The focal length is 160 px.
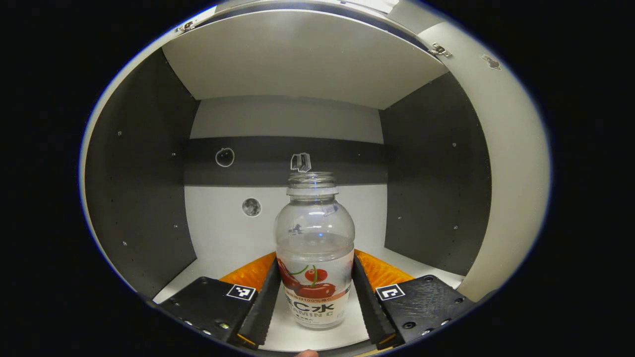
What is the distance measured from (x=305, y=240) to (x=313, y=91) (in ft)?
1.127

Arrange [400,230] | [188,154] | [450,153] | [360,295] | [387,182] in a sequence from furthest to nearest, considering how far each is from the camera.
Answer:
[387,182]
[400,230]
[188,154]
[450,153]
[360,295]

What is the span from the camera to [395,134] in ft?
1.105

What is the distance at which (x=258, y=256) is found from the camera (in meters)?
0.295

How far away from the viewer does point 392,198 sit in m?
0.359

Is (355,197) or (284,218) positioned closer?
(284,218)

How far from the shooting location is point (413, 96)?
10.14 inches

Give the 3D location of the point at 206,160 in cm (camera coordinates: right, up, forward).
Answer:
(-23.1, 4.7, 27.0)

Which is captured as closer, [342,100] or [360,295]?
[360,295]

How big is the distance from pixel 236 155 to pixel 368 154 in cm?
29.9

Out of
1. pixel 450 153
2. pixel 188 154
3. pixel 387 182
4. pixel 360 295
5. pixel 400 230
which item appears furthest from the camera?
pixel 387 182

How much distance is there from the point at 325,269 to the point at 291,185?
70mm

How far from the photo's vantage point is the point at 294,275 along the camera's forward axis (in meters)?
0.091

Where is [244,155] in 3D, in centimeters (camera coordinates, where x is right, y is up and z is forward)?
(-14.7, 5.7, 29.2)

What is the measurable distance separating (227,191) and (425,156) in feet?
1.312

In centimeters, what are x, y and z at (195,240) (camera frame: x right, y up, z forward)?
(-27.6, -15.2, 25.5)

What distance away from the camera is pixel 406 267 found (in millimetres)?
257

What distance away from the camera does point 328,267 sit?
3.53 inches

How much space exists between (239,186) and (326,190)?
9.61 inches

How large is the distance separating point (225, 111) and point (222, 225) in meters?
0.284

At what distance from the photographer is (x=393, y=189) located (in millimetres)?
359

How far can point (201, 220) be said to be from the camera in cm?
26.3

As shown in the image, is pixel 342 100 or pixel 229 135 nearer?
pixel 229 135
